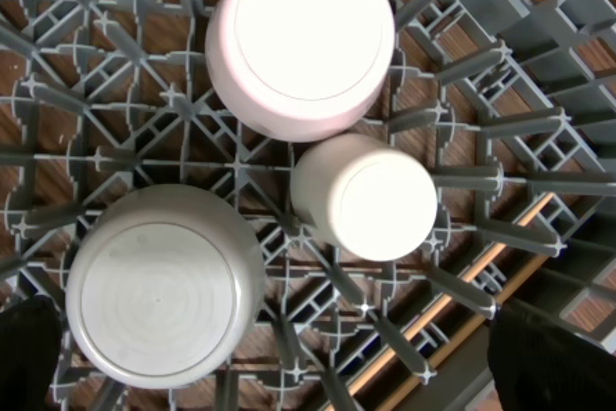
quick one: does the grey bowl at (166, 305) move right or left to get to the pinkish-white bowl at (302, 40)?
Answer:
right
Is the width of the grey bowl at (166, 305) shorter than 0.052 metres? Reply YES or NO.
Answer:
NO
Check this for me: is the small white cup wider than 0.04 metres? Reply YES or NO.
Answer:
YES
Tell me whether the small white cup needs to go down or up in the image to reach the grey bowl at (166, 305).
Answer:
down
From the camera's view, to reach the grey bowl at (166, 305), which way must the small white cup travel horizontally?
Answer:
left
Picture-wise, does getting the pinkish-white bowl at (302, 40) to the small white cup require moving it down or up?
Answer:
down
